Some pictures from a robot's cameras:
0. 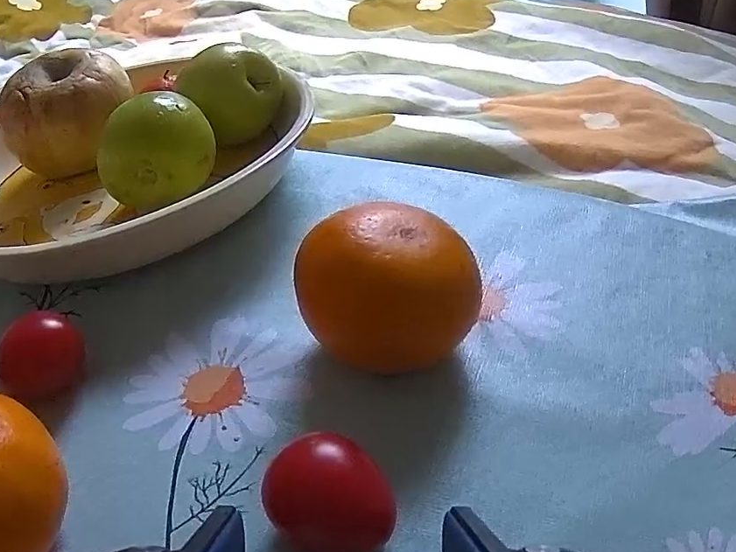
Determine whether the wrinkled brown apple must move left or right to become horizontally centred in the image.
right
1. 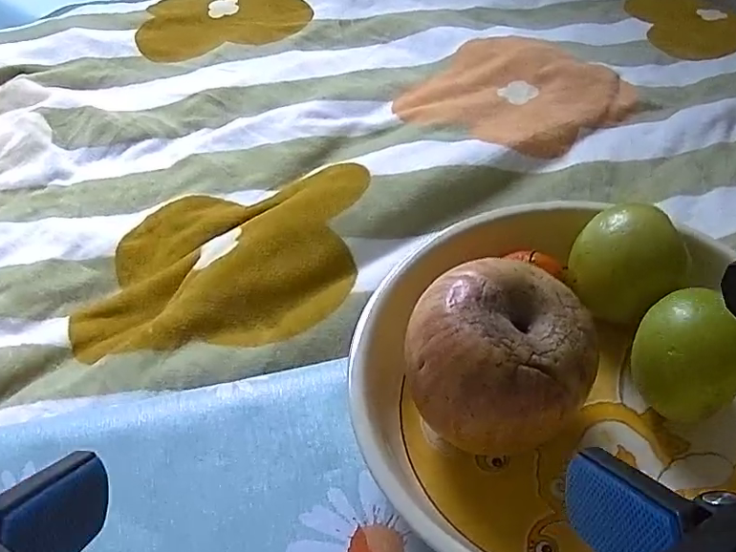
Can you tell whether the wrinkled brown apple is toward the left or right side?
right
